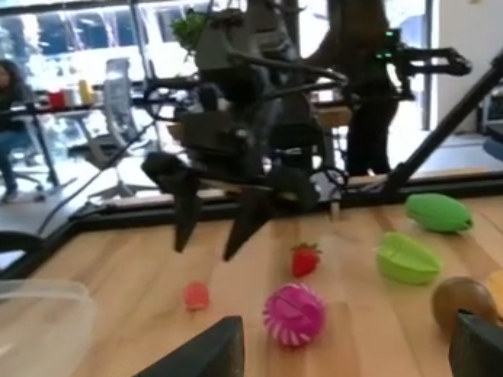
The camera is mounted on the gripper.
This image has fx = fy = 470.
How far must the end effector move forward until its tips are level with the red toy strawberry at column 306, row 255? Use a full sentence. Looking down the gripper's axis, the fingertips are behind the red toy strawberry at column 306, row 255 by 0.416 metres.
